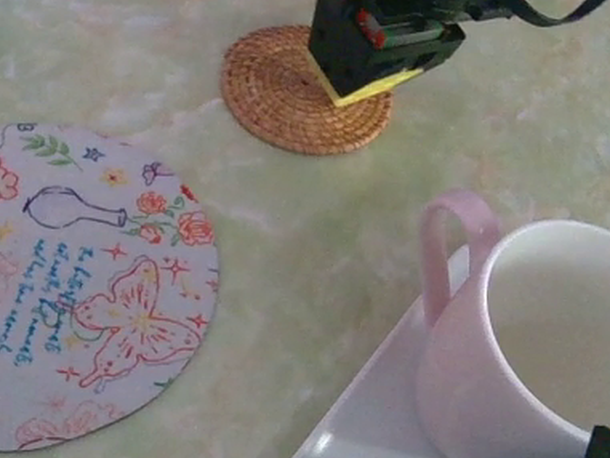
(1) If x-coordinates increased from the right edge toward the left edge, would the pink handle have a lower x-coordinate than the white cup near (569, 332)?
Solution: no
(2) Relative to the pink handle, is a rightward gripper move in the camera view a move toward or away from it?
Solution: toward
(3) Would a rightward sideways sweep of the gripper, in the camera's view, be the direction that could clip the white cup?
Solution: yes
